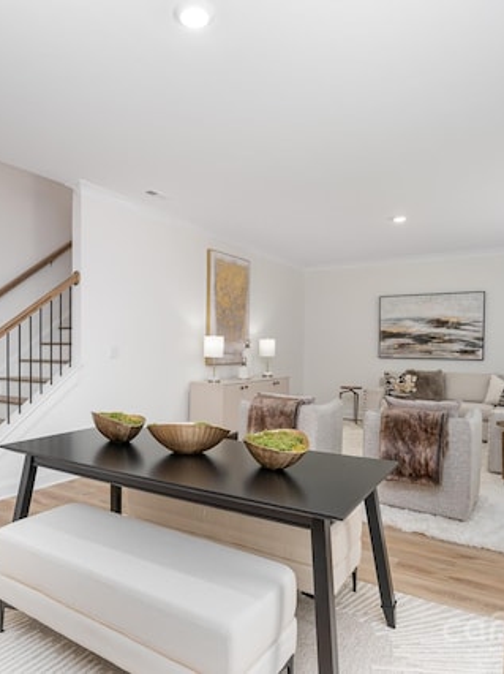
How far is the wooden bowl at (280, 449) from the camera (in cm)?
187.6
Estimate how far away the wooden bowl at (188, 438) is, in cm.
211.7
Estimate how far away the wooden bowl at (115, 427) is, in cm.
232.0
